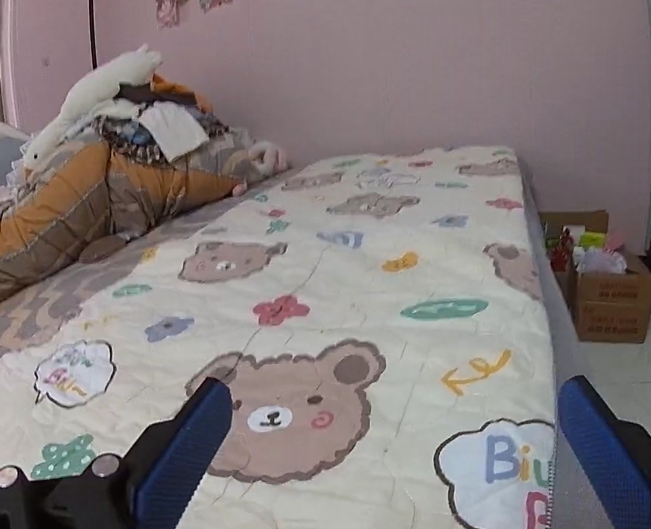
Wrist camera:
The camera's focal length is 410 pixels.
the surface at (370, 484) camera depth (centimeters): 27
depth at the surface at (126, 134) (centimeters): 127
the surface at (339, 291) distance from the surface at (414, 208) (centimeters): 41
the surface at (414, 208) range from camera (centimeters): 92
the surface at (339, 291) z-depth (centimeters): 59
the surface at (340, 208) range from camera (centimeters): 103
farther from viewpoint the surface at (552, 436) vs the surface at (116, 426): surface at (116, 426)
